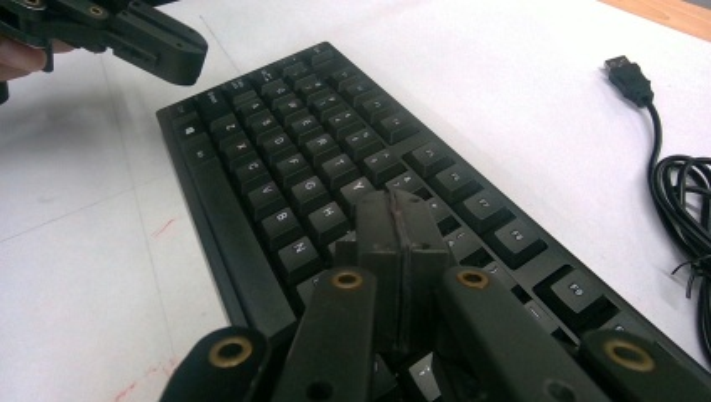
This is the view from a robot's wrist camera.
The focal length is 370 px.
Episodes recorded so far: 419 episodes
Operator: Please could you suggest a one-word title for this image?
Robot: Keyboard
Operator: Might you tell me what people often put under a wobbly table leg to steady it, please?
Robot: A folded piece of paper or card
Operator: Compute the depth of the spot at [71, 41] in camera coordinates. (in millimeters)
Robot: 173
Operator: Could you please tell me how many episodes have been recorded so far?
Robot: 419 episodes
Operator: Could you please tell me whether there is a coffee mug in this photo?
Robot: No, there is no coffee mug in view.
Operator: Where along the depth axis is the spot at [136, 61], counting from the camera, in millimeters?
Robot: 188
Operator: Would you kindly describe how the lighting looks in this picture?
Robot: The scene is brightly lit, with the pale surface looking quite washed out in places.
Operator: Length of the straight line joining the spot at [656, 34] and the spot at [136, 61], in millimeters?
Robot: 350
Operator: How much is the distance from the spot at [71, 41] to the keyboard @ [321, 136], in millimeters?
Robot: 127
